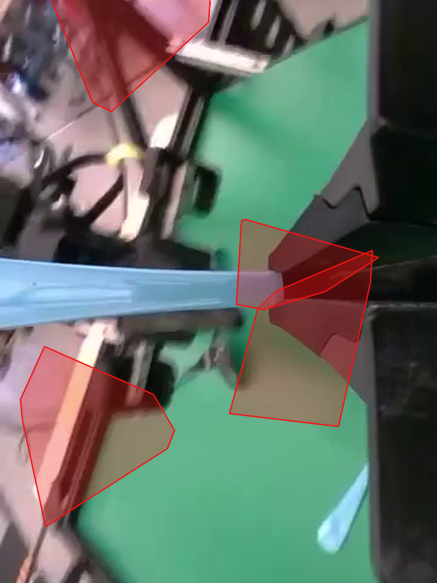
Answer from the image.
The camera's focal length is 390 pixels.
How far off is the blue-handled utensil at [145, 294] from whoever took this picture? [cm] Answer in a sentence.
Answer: That's 9.7 cm.
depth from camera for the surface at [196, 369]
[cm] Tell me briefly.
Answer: Looks like 48.2 cm.
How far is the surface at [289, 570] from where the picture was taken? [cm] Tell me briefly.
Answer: 31.2 cm.
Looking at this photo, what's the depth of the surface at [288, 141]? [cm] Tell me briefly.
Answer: Roughly 50.6 cm from the viewpoint.
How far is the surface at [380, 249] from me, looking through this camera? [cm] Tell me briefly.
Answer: Depth: 7.4 cm.
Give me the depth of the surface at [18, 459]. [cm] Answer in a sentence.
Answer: That's 254.1 cm.
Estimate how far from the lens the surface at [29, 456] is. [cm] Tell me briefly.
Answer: Roughly 245.0 cm from the viewpoint.
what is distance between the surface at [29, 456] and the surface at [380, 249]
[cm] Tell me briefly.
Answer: approx 288.8 cm
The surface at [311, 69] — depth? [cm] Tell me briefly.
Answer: Roughly 52.0 cm.
